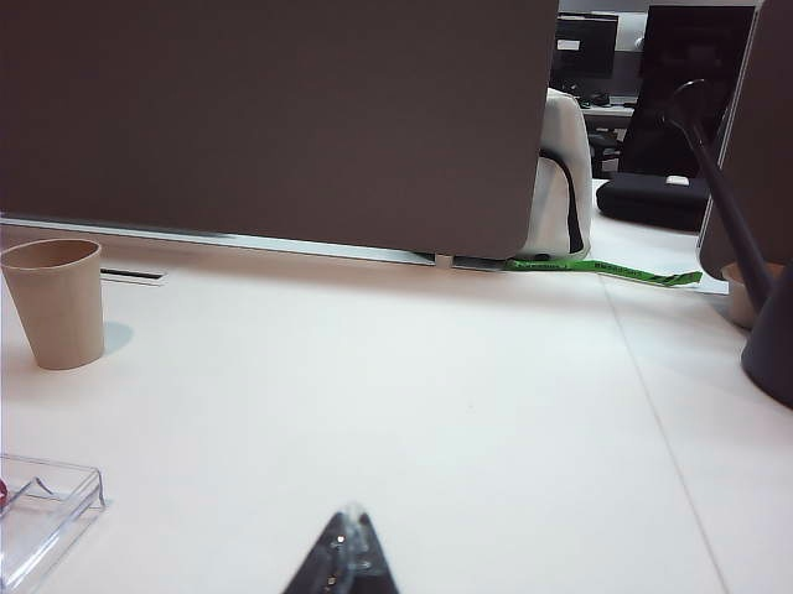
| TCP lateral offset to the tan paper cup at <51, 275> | left: 27.2 cm |
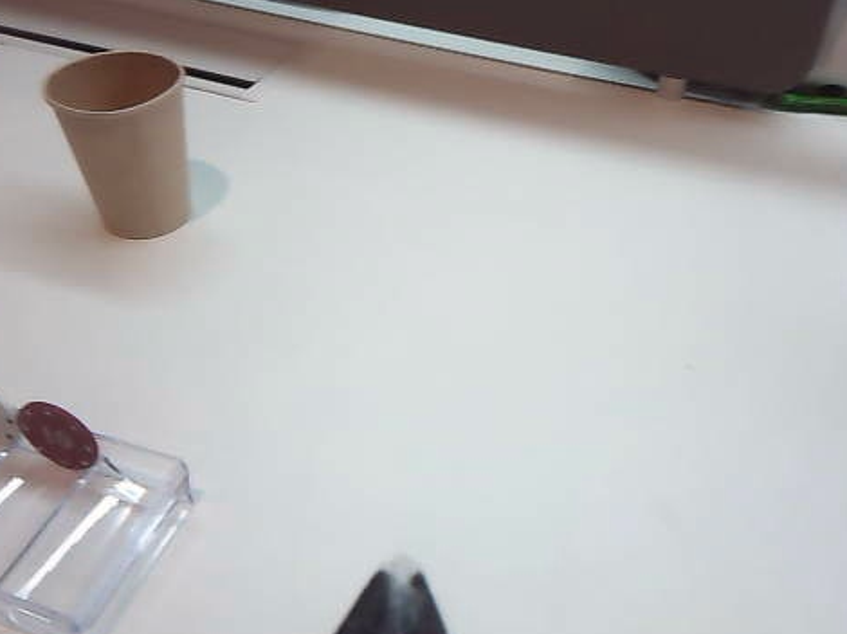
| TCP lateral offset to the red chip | left: 18.1 cm |
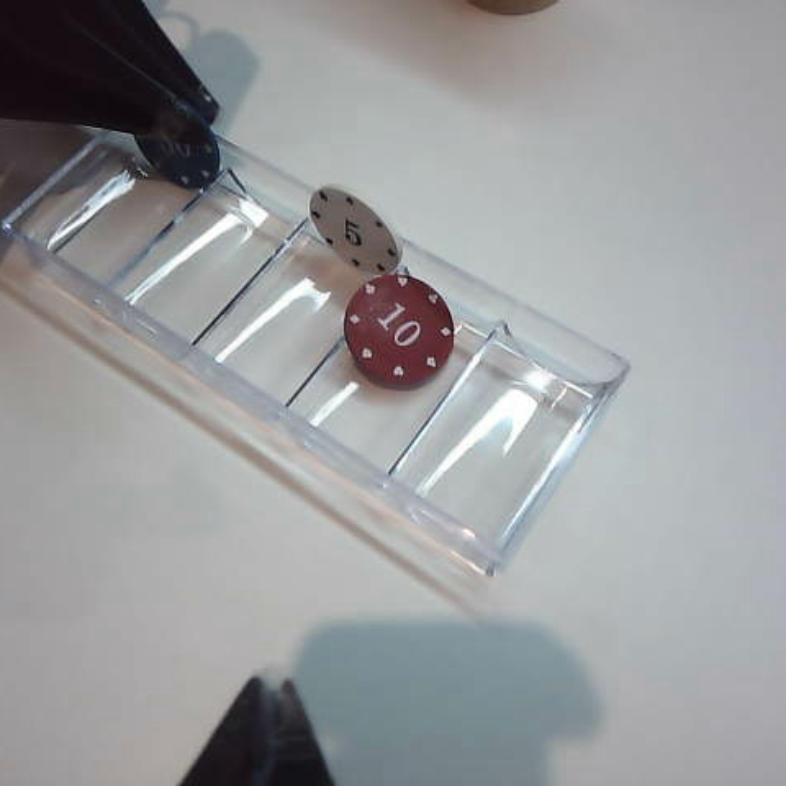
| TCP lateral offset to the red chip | right: 2.5 cm |
